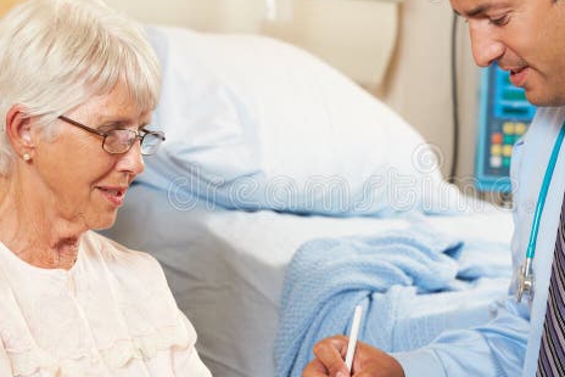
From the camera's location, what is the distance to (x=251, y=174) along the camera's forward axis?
255cm

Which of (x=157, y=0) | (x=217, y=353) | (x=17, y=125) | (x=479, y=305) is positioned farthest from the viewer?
(x=157, y=0)

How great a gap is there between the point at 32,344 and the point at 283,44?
1.74 m

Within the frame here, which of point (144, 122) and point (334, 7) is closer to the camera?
point (144, 122)

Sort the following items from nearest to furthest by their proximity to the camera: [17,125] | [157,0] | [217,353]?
[17,125] < [217,353] < [157,0]

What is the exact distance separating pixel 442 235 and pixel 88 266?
1.09 meters

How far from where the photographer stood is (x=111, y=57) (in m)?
1.36

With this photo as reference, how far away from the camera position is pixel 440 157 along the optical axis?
3590 mm

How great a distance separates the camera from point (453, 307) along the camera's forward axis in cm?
203

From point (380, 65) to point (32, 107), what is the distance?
7.37 feet

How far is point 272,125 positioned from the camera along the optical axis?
2.65m

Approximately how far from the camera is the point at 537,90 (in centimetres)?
143

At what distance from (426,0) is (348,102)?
2.69 ft

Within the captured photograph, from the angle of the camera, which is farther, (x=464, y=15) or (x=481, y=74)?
(x=481, y=74)

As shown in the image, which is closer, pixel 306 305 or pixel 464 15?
pixel 464 15

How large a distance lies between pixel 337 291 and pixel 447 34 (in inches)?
63.6

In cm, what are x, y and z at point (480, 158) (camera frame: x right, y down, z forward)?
(59, -9, 330)

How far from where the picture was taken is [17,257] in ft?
4.53

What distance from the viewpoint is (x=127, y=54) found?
138cm

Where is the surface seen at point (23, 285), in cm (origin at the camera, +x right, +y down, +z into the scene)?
(-31, 11, 136)

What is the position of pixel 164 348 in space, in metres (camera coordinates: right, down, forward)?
(-0.15, 0.21, 1.47)

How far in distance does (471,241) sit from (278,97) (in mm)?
603

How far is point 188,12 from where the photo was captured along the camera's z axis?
3.06m
